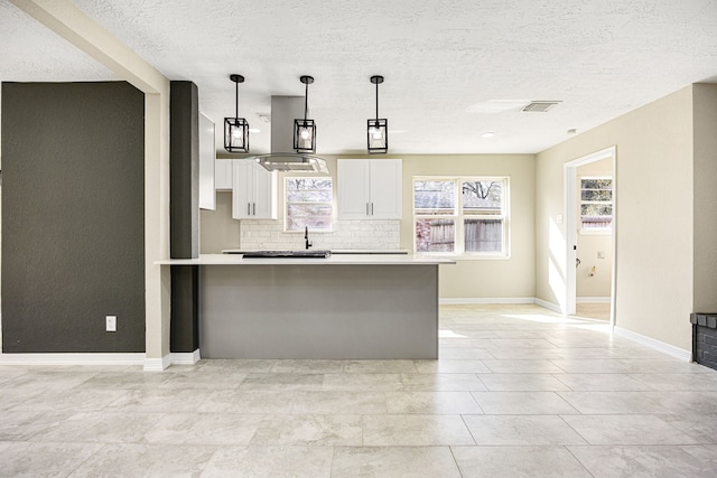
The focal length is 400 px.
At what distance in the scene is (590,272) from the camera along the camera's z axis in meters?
6.46

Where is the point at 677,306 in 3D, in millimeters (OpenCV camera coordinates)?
(2902, 612, 3600)

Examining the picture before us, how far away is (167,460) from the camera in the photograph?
193 centimetres

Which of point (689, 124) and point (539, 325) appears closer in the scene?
point (689, 124)

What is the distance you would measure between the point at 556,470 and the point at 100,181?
385cm

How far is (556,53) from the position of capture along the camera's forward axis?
2869mm

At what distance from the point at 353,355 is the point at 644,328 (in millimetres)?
2996

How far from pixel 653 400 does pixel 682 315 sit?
1.35 m

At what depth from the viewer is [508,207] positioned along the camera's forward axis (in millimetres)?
6559

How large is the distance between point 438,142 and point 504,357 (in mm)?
3221

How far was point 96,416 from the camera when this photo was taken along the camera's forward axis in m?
2.40

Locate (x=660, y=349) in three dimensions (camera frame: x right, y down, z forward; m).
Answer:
(2.88, 1.06, 3.77)

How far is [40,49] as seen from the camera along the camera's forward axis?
2.84m

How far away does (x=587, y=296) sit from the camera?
650 centimetres

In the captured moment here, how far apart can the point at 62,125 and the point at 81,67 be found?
0.59 meters

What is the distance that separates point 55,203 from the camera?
3.40 metres

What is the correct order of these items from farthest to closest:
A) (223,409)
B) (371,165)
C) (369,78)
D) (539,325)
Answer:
(371,165), (539,325), (369,78), (223,409)

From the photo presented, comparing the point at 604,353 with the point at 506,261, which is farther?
the point at 506,261

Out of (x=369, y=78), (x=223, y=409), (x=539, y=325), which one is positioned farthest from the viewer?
(x=539, y=325)

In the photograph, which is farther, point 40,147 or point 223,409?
point 40,147

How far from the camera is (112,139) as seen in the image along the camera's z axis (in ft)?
11.2

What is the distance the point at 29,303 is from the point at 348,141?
3.98 meters

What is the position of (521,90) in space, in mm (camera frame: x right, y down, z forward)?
(1497, -1369, 3631)
